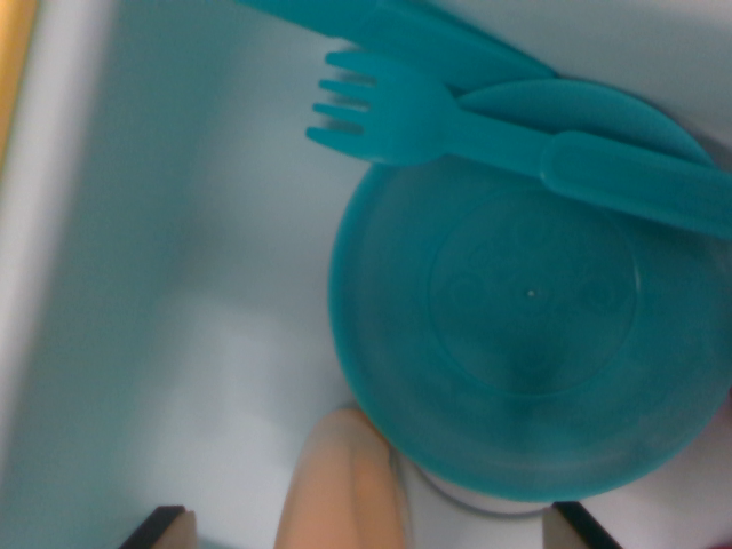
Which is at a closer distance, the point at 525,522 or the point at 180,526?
the point at 180,526

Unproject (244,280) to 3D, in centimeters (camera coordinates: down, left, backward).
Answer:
(0.0, 3.2, -17.7)

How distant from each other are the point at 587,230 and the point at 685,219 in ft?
0.071

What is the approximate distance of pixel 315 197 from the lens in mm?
174

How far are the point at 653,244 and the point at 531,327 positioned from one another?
35 millimetres

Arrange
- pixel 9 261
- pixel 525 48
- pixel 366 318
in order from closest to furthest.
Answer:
pixel 9 261 → pixel 525 48 → pixel 366 318

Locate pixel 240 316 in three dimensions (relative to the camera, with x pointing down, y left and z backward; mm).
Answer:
(9, 33, -178)

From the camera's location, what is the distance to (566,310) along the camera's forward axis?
0.569 ft

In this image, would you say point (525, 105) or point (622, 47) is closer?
point (622, 47)

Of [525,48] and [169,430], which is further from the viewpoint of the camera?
[169,430]

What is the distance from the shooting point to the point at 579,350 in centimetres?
17.4

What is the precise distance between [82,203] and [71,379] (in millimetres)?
39

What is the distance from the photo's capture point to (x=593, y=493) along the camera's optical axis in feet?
0.566

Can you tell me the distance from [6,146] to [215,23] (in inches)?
2.35

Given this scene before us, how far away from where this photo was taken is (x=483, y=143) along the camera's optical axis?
0.531ft

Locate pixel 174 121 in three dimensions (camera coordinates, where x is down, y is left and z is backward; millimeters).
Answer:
(-34, 42, -151)

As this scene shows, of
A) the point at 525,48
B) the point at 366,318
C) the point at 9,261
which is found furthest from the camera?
the point at 366,318

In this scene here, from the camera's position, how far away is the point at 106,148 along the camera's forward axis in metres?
0.129

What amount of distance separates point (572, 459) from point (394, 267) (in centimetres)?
6.5

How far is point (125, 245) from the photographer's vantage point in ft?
0.484

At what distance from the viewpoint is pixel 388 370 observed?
17.2 centimetres

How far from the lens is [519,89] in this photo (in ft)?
0.523
